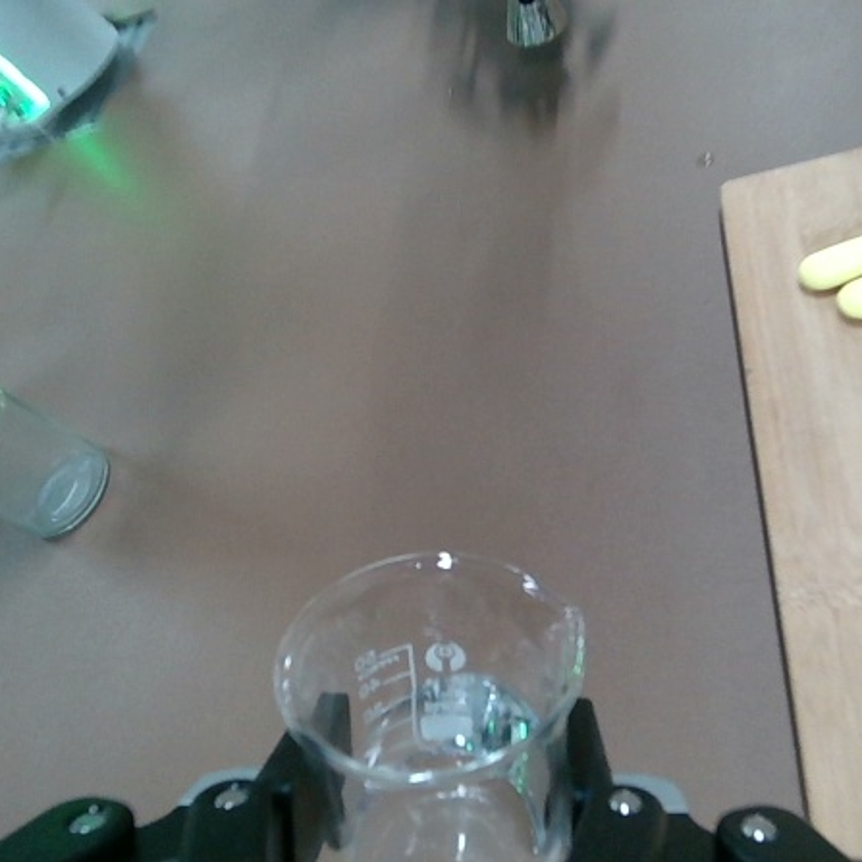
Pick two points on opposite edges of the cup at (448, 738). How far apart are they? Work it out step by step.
Real size ≈ 4.8 cm
Edges: (294, 738), (564, 738)
Size in the image = 564 − 294 = 270 px
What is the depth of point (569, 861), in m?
0.097
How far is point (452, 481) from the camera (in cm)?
39.6
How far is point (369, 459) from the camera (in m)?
0.423
